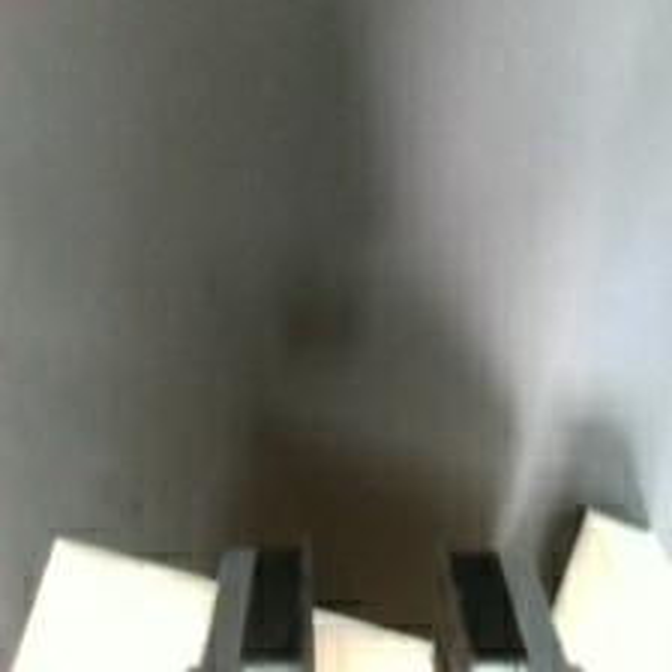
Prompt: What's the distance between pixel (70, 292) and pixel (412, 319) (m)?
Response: ~0.082 meters

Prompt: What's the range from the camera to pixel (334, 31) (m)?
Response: ~0.098 meters

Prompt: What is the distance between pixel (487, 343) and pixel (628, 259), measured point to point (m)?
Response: ~0.034 meters

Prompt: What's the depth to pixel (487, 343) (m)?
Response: ~0.117 meters

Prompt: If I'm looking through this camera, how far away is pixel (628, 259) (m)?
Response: ~0.112 meters

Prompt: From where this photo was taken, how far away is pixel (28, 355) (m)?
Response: ~0.117 meters

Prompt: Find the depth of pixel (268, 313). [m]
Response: ~0.115 meters

